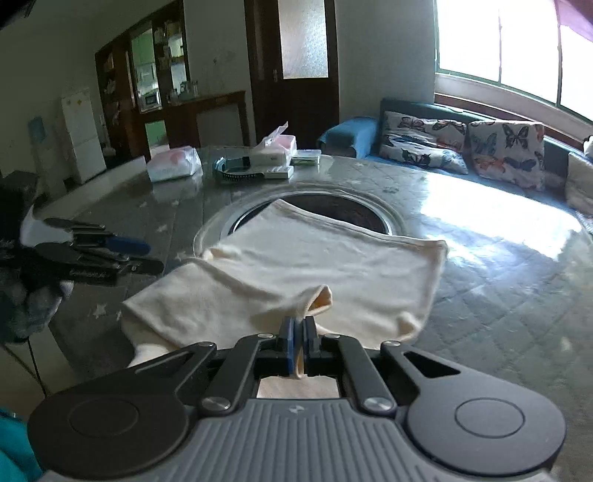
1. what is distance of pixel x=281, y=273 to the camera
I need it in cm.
32.4 cm
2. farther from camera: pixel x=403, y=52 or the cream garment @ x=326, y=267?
pixel x=403, y=52
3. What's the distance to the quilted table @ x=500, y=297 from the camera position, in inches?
10.3 in
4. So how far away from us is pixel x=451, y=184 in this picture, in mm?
528 mm
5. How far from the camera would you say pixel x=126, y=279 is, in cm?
32.7 cm
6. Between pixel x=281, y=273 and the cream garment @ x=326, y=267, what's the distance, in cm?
5.5 cm
